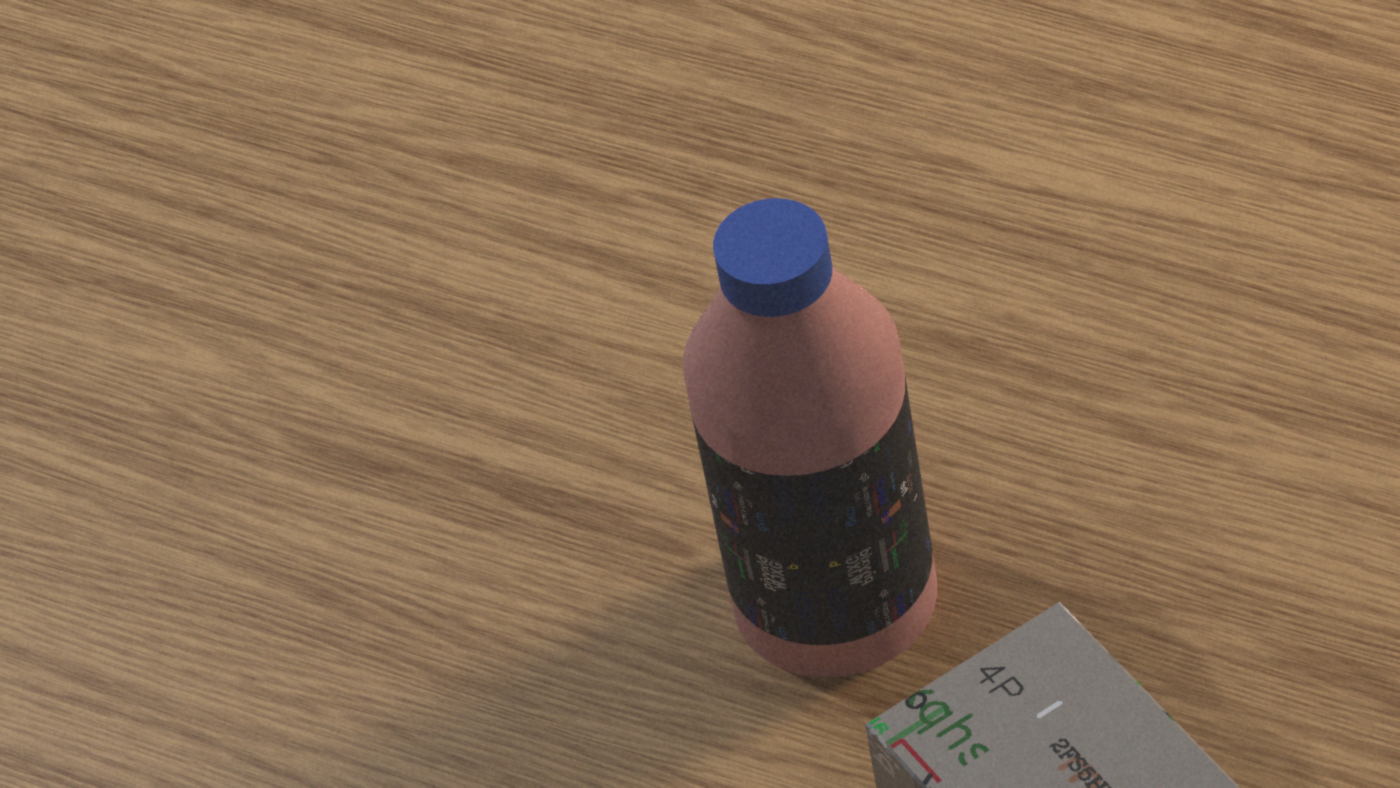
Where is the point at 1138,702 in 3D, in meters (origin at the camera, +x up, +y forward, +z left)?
(-0.079, 1.222, -0.112)

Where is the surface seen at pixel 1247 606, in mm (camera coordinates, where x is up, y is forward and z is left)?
(-59, 1338, -153)

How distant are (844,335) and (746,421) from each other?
3.5 centimetres

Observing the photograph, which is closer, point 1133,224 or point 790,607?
point 790,607

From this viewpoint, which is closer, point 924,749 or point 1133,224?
point 924,749

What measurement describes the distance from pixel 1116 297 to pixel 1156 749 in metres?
0.238

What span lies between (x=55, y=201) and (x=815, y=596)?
0.322 metres

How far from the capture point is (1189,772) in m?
1.206

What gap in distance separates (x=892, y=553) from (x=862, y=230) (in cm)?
16.5

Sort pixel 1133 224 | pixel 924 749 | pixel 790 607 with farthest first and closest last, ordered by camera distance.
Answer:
pixel 1133 224 > pixel 790 607 > pixel 924 749

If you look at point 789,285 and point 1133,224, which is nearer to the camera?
point 789,285

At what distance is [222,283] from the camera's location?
147.0 centimetres

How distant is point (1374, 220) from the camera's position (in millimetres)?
1424

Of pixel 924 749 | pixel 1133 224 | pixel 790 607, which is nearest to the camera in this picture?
pixel 924 749

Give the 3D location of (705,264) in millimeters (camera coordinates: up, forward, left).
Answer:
(39, 1448, -2)

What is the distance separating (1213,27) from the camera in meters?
1.483

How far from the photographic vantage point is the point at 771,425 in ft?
4.138

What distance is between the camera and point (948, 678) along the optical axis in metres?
1.235

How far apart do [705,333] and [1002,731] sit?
0.447 feet

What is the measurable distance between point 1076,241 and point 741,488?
19.4cm

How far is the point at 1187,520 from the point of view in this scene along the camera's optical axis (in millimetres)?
1360

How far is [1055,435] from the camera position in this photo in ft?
4.551

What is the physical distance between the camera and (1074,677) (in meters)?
1.229
